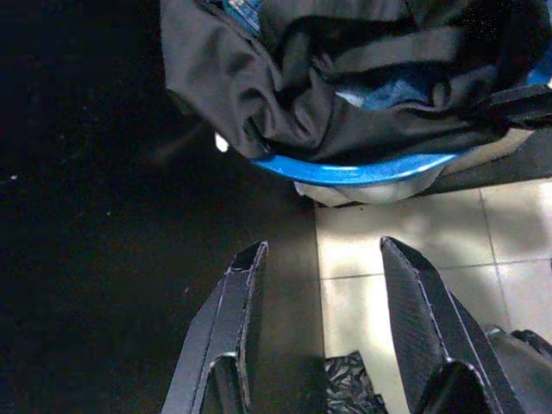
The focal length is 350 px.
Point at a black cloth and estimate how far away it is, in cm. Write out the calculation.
Position in the image: (263, 90)
Endpoints: (166, 81), (519, 81)
Size in pixels = 519 - 166 = 353 px
Actual size ~ 24.3 cm
Distance = focal length * actual size / size in pixels = 350 * 24.3 / 353 = 24.1 cm
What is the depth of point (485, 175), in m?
0.70
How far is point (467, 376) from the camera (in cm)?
6.6
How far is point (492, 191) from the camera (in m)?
0.70
